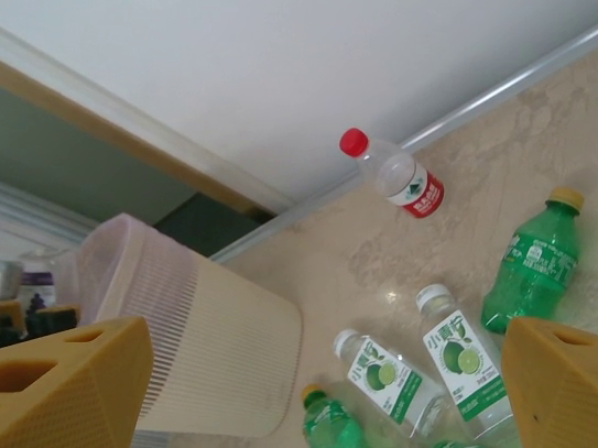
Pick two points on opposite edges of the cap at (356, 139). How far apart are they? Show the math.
Real span ≈ 3.3 cm
Edges: (344, 152), (364, 132)
Apparent span = √((364 - 344)² + (152 - 132)²) = 28 px
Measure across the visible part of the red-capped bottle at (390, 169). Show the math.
Real span ≈ 5.6 cm
Edges: (375, 188), (405, 153)
Apparent span = √((405 - 375)² + (188 - 153)²) = 46 px
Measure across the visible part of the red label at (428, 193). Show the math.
Real span ≈ 5.4 cm
Edges: (414, 215), (438, 180)
Apparent span = √((438 - 414)² + (215 - 180)²) = 42 px
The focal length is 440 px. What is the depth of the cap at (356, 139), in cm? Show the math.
Distance from the camera = focal length × real span / apparent span = 440 × 3.3 / 28 = 51.9 cm
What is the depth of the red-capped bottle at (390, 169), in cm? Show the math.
Distance from the camera = focal length × real span / apparent span = 440 × 5.6 / 46 = 53.6 cm
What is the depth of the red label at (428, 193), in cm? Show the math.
Distance from the camera = focal length × real span / apparent span = 440 × 5.4 / 42 = 56.6 cm
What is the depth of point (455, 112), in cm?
65.7
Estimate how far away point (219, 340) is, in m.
0.550
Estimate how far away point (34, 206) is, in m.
0.845
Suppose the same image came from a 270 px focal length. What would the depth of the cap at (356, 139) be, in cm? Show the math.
Distance from the camera = focal length × real span / apparent span = 270 × 3.3 / 28 = 31.8 cm
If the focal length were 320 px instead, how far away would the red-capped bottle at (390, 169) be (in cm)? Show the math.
Distance from the camera = focal length × real span / apparent span = 320 × 5.6 / 46 = 39.0 cm
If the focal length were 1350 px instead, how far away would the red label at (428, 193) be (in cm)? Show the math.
Distance from the camera = focal length × real span / apparent span = 1350 × 5.4 / 42 = 173.6 cm
